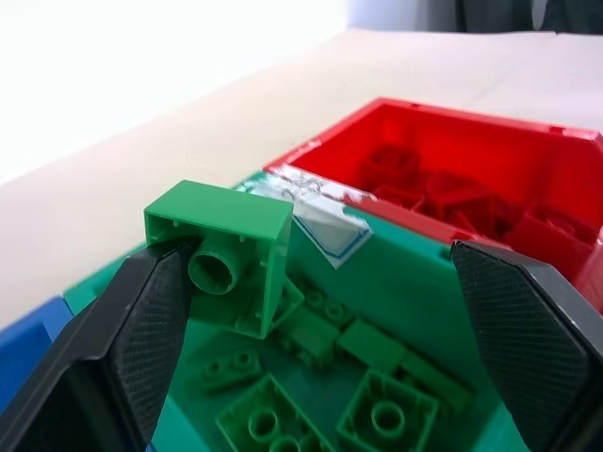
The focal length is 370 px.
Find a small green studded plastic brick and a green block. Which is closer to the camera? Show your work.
Small green studded plastic brick: at (233, 369), depth ≈ 18.1 cm
Green block: at (237, 263), depth ≈ 9.4 cm
Compare the depths: 9.4 < 18.1
Closer: green block
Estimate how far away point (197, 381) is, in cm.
18.0
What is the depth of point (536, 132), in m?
0.212
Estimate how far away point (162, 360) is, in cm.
7.4
